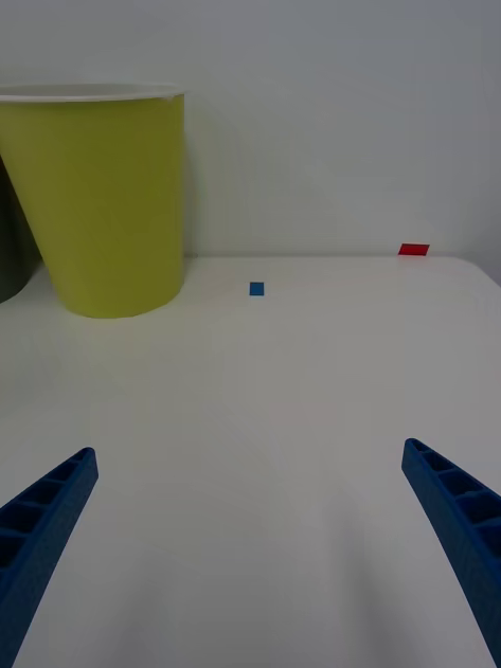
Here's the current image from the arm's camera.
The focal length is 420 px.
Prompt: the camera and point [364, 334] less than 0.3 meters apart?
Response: No

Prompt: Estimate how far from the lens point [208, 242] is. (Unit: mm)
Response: The camera is 646 millimeters from point [208, 242].

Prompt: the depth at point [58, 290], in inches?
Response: I'd say 19.3 inches.

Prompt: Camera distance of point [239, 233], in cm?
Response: It's about 63.9 centimeters away.

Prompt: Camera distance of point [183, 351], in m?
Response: Roughly 0.439 meters.

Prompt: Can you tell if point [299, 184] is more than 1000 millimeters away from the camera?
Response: No

